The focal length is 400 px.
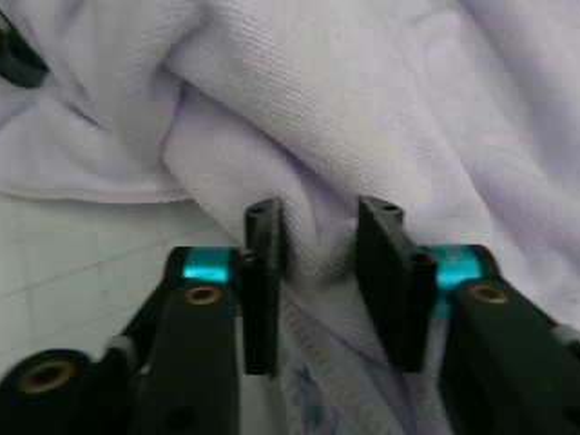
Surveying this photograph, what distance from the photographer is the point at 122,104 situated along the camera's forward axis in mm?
105

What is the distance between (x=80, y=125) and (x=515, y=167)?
6.94 inches

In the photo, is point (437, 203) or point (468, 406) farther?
point (437, 203)

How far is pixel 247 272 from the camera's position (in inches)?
2.97

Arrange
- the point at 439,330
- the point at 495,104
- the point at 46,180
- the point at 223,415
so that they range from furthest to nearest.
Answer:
the point at 495,104, the point at 46,180, the point at 439,330, the point at 223,415

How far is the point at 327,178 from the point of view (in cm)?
11.2

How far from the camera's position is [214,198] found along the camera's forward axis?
0.118 metres

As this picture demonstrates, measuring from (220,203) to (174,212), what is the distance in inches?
1.49

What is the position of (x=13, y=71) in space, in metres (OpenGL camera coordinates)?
(-0.109, 0.058, -0.151)

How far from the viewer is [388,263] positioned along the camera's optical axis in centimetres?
8.4

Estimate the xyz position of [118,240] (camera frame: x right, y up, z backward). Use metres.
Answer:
(-0.062, -0.008, -0.141)

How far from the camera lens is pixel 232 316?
0.216ft

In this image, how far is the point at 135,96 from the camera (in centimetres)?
10.3

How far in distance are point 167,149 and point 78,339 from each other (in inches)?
2.65

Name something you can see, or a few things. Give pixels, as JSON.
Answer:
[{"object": "towel", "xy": [439, 109]}]

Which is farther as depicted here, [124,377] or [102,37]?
[102,37]

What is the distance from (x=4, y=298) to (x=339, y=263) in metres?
0.112

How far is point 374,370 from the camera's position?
96 millimetres
